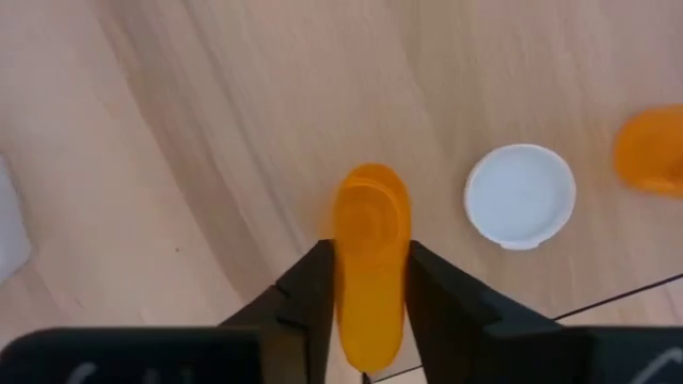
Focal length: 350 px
the spot at [449, 67] depth (from camera): 150 millimeters
the spot at [674, 241] depth (from camera): 163 millimeters
deeper object, the spot at [203, 317] vs the spot at [460, 250]: the spot at [203, 317]
line length the spot at [47, 322] to the spot at [460, 250]: 265 millimeters
nearest to cam (the spot at [453, 303]|the spot at [372, 220]): the spot at [453, 303]
depth at the spot at [47, 322]: 227 millimeters
